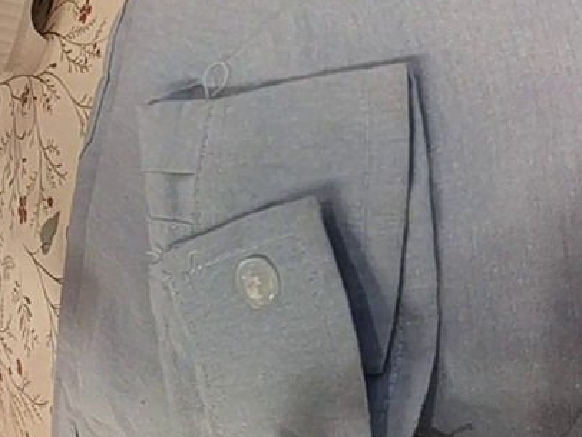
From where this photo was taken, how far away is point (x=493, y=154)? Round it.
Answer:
9 centimeters
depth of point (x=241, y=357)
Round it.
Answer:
12 centimeters
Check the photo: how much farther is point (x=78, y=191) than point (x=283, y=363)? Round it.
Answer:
9 centimeters
